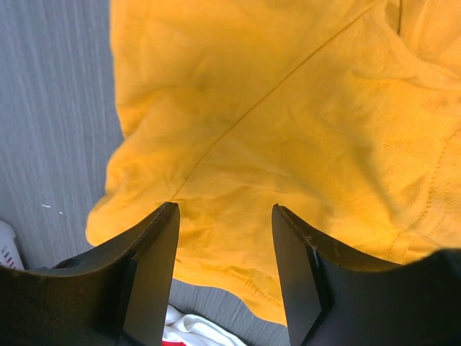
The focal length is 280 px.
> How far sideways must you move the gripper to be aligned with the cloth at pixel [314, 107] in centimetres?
4.1 centimeters right, roughly.
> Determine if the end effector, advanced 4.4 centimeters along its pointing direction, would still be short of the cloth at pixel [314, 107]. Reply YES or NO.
NO
